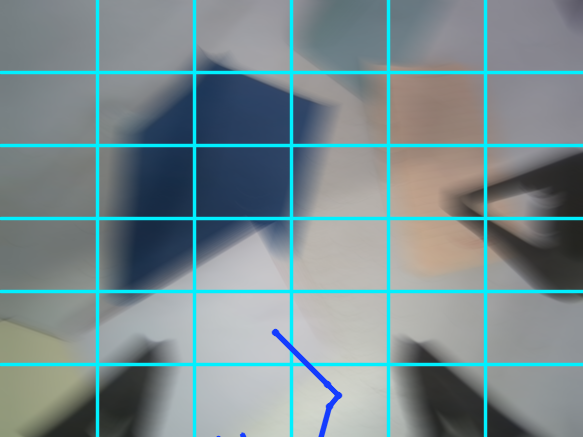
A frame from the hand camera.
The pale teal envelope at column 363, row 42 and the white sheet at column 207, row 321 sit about 12.3 inches from each other.
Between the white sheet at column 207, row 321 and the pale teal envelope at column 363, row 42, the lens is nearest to the white sheet.
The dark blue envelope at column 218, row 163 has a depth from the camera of 8.8 inches.
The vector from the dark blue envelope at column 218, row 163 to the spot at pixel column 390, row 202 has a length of 6.9 inches.
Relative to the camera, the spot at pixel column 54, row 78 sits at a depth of 8.2 inches.
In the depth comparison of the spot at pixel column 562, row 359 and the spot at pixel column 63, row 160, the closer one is the spot at pixel column 63, row 160.
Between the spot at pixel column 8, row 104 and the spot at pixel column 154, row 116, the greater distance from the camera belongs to the spot at pixel column 8, row 104.
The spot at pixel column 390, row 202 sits 10.0 inches from the camera.
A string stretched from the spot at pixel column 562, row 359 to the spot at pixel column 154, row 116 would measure 17.5 inches.
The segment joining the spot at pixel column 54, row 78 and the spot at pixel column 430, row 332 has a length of 16.1 inches.
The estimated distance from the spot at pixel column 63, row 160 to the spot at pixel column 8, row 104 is 2.5 inches.
